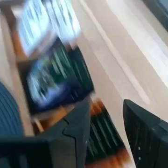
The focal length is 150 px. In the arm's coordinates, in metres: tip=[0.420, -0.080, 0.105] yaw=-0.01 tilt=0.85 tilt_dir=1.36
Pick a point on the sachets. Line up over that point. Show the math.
Sachets: at (56, 76)
Going straight down, the gripper lands at: (94, 121)
Offset right in the picture ≈ -0.041 m
Offset up in the picture ≈ 0.050 m
Picture right, in the arm's axes = (cos(yaw), sin(yaw)) = (cos(-0.01), sin(-0.01)) = (1.000, -0.010)
Picture up, in the arm's axes = (-sin(yaw), cos(yaw)) = (0.010, 1.000)
Move = offset right × picture right + offset up × picture up = -0.041 × (1.000, -0.010) + 0.050 × (0.010, 1.000) = (-0.041, 0.050) m
Goal = tip + move = (0.420, -0.080) + (-0.041, 0.050) = (0.379, -0.030) m
Length of the move = √((-0.041)² + 0.050²) = 0.065 m
Already lined up (within 0.02 m)? 0.065 ≥ 0.02, so no
